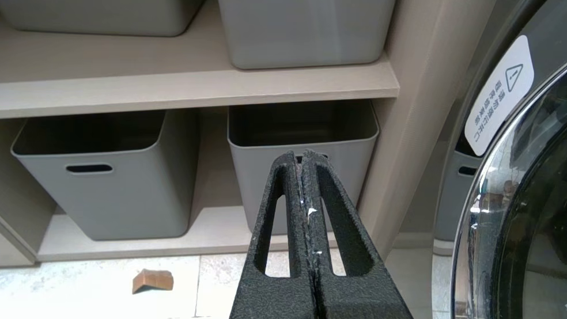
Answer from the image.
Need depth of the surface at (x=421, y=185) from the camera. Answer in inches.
24.0 in.
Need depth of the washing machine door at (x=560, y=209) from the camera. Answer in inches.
10.3 in.
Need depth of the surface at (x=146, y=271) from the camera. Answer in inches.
31.8 in.
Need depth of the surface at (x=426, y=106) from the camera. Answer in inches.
18.9 in.
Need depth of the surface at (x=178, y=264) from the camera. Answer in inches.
32.5 in.
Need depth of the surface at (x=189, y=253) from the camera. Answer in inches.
32.9 in.
